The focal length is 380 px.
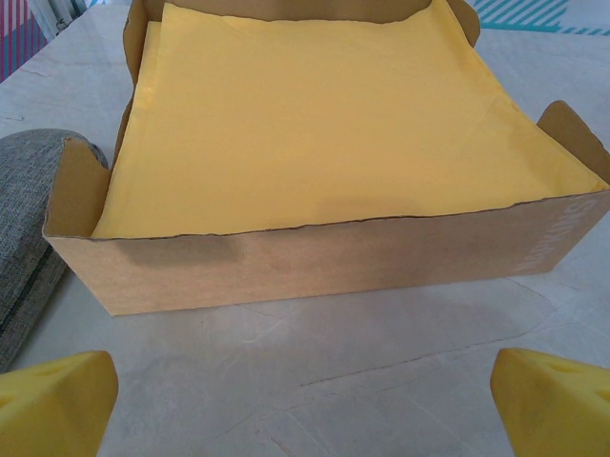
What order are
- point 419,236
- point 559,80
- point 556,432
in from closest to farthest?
point 556,432, point 419,236, point 559,80

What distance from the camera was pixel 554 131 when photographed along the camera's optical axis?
17.3 centimetres

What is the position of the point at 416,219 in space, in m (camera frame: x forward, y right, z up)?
(0.124, 0.039, 0.003)

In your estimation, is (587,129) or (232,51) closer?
(587,129)

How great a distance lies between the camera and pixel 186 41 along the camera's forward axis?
0.776ft

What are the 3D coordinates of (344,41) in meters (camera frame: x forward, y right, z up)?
(0.252, 0.031, 0.128)

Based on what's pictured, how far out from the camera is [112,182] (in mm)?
174

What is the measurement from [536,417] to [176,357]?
0.405 ft

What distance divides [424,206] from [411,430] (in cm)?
9.0

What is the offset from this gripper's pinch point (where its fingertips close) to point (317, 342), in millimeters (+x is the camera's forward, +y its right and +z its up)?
(62, 7, -11)

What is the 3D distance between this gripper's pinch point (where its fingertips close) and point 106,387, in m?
0.048

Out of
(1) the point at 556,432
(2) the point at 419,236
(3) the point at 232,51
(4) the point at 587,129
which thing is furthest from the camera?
(3) the point at 232,51

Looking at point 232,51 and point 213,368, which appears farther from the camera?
point 232,51

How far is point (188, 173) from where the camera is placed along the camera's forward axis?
0.578ft

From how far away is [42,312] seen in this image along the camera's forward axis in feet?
0.528

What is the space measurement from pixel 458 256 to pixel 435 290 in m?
0.025

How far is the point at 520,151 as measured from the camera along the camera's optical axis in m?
0.183

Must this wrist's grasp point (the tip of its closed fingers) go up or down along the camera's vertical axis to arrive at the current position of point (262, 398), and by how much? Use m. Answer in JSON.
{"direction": "down", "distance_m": 0.029}

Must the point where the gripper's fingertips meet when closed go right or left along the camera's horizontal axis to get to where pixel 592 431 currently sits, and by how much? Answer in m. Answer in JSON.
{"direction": "right", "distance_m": 0.049}

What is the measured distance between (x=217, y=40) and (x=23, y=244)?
170 mm

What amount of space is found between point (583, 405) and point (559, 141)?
144 millimetres

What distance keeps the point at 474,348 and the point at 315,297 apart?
0.226 feet

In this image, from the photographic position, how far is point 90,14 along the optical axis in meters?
0.355

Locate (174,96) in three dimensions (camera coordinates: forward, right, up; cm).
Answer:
(20.9, -7.0, 7.5)

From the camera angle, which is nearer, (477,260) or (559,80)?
(477,260)

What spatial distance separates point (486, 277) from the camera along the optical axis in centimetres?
17.3

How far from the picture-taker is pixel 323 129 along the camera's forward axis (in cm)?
19.8
